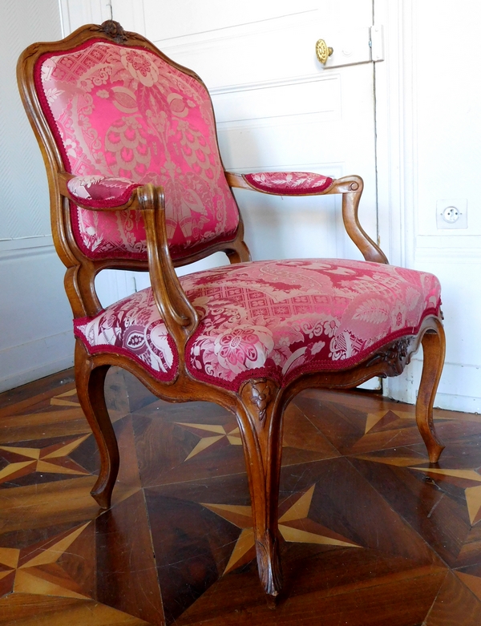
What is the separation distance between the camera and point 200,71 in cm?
187

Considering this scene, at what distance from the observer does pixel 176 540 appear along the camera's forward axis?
111 centimetres

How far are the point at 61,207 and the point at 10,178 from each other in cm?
113

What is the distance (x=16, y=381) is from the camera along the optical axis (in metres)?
2.09

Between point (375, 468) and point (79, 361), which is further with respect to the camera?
point (375, 468)

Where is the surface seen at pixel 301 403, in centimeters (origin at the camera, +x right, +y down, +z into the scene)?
(19, 29, 177)

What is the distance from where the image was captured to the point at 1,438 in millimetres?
1633

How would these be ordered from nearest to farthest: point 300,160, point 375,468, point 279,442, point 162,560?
point 279,442
point 162,560
point 375,468
point 300,160

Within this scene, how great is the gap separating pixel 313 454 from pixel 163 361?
2.13 feet

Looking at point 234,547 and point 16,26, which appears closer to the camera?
point 234,547

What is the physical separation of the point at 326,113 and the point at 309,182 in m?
0.44

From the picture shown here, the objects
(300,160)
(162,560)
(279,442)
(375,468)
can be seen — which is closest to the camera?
(279,442)

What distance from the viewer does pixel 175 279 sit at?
2.96ft

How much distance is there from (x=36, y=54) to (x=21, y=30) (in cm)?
115

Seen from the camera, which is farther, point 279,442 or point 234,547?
point 234,547

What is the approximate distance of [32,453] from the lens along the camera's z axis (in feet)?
4.99

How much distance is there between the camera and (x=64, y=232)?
111 cm

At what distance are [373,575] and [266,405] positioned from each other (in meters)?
0.40

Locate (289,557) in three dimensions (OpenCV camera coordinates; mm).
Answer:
(91, 450, 1033)

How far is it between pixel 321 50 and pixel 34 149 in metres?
1.17

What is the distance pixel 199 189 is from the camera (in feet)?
4.31

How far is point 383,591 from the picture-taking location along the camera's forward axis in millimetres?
933

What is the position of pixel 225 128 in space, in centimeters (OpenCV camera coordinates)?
(-5, -61, 187)
